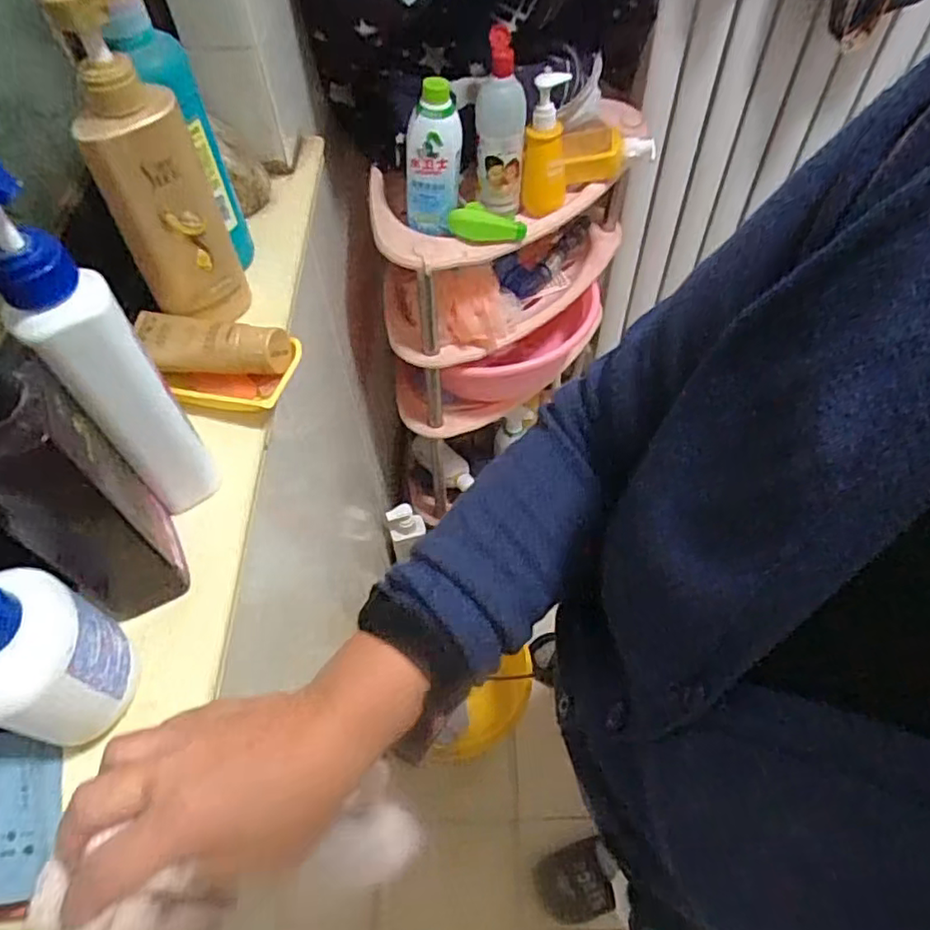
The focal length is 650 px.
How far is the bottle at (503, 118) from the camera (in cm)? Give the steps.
Edge pixels: (500, 23), (498, 214)
True size ≈ 23.6 cm
Size in pixels = √((500 - 498)² + (214 - 23)²) = 191 px
Distance = focal length · true size / size in pixels = 650 · 23.6 / 191 = 80.3 cm
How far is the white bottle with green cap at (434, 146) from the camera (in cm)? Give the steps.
Edge pixels: (434, 76), (434, 235)
True size ≈ 19.1 cm
Size in pixels = 235 - 76 = 159 px
Distance = focal length · true size / size in pixels = 650 · 19.1 / 159 = 78.1 cm
